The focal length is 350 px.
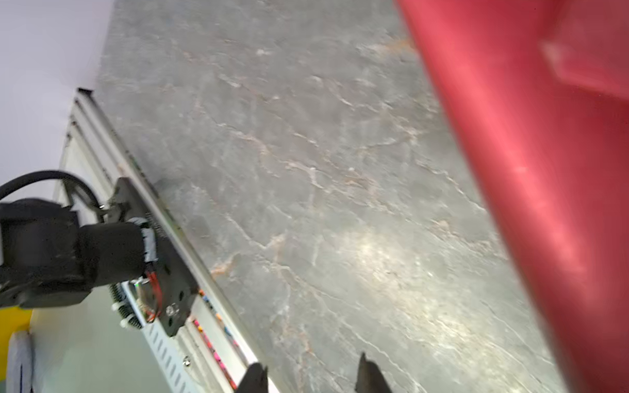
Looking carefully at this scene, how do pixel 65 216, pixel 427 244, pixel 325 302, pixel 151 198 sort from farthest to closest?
pixel 151 198 → pixel 65 216 → pixel 325 302 → pixel 427 244

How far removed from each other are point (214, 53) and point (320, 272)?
223 mm

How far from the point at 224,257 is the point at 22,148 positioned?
451mm

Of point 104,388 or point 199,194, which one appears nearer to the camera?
point 199,194

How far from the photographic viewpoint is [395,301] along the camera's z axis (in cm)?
22.0

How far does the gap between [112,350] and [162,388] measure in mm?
129

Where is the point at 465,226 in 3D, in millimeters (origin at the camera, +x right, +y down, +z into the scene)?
(84, 15, 194)

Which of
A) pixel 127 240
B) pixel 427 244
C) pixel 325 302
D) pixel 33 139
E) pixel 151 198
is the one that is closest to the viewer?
pixel 427 244

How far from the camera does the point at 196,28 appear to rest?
0.353m

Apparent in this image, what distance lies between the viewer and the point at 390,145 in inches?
8.71

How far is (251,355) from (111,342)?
0.929ft

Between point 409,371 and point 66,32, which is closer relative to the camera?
point 409,371

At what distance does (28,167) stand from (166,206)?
352mm

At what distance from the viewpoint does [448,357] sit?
201mm

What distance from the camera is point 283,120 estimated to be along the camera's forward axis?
27.8 centimetres

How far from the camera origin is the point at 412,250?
0.213 meters

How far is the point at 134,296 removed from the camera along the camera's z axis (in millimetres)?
433

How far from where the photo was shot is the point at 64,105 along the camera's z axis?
54.2 centimetres

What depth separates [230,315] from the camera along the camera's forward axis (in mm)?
324

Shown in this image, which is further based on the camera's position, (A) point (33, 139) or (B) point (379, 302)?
(A) point (33, 139)

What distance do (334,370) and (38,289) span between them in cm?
25.1

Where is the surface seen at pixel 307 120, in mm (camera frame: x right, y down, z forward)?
(-5, -55, 263)

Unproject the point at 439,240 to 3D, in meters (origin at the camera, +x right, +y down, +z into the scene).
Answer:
(0.072, 0.023, 0.203)
